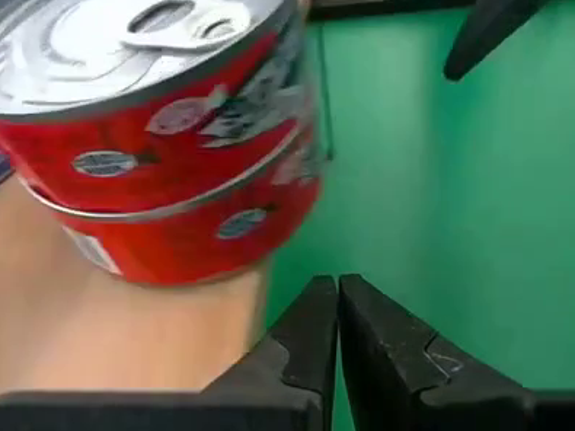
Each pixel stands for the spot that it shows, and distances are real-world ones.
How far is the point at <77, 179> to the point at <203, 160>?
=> Close to 27mm.
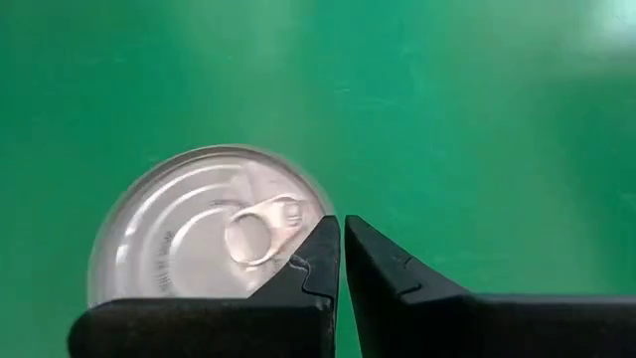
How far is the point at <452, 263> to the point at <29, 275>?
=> Close to 187mm.
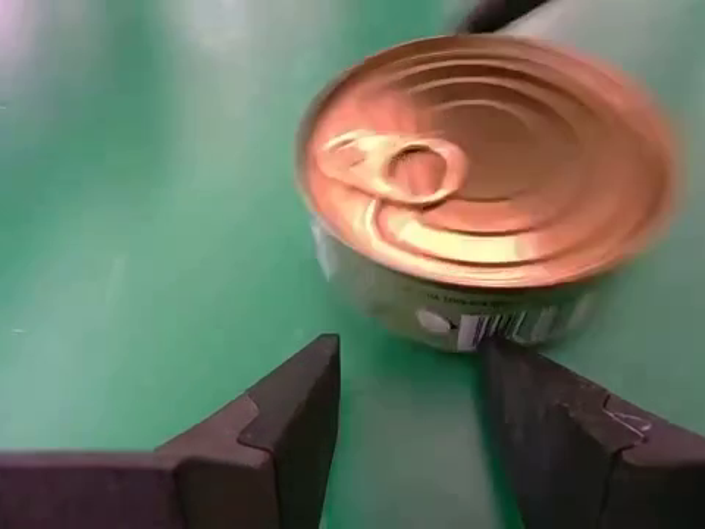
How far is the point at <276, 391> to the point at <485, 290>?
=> Close to 41mm.
